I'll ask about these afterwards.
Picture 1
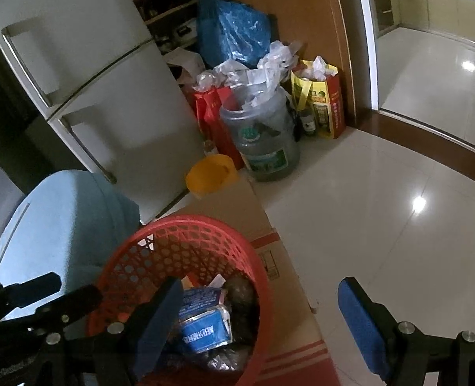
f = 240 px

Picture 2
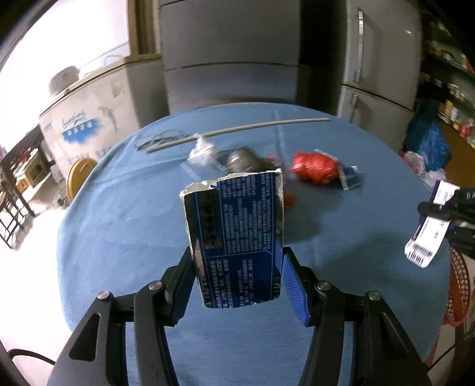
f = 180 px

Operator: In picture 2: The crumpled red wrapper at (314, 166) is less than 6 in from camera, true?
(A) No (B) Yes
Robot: (A) No
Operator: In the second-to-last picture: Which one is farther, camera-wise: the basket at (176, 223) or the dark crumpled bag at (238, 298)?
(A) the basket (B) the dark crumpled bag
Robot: (A) the basket
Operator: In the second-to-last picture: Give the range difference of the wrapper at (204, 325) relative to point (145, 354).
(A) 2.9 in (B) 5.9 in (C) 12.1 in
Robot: (B) 5.9 in
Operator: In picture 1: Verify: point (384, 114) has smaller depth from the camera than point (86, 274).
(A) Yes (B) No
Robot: (B) No
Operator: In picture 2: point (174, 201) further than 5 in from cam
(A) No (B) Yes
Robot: (B) Yes
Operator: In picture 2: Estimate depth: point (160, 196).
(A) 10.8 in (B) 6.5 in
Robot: (A) 10.8 in
